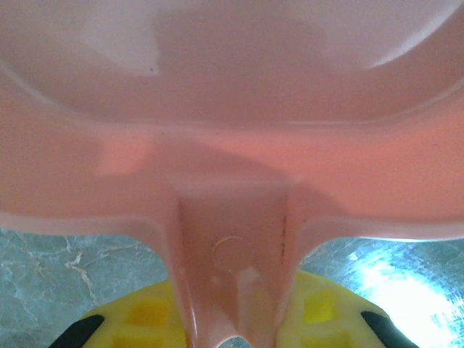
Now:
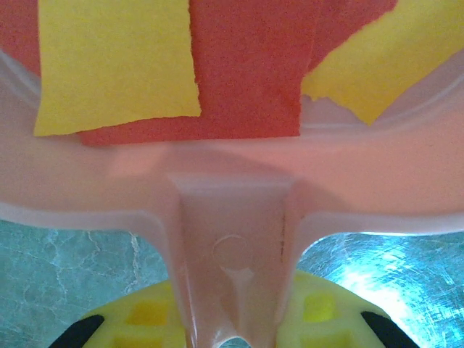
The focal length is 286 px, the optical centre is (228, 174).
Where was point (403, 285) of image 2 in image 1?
hidden
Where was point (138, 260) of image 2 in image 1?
[94, 292]
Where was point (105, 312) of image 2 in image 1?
on the gripper
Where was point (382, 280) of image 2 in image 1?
hidden
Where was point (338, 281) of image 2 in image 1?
hidden
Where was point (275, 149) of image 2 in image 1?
moved
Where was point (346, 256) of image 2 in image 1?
hidden
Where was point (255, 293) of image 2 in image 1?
moved
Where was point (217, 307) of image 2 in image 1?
moved
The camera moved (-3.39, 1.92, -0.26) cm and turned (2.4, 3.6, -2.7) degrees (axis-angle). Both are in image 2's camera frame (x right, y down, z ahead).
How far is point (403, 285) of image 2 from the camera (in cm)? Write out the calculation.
Same point in image 1: hidden, so can't triangulate
Depth by eye: about 14.7 cm
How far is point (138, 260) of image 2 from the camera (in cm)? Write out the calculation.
Same point in image 1: (94, 292)
Lens distortion: small
Without the rotation = (94, 292) rotated by (-2.4, -3.6, 2.7) degrees = (63, 303)
Parallax in x = 63 - 138 = -75 px
Pixels from centre = 63 - 228 = -165 px
Depth = (focal length * move right - pixels from centre * move ahead) / parallax = (286 * (-3.39) - (-165) * (-0.26)) / (-75) = (-969.54 - 42.9) / (-75) = -1012.44 / (-75) = 13.5 cm
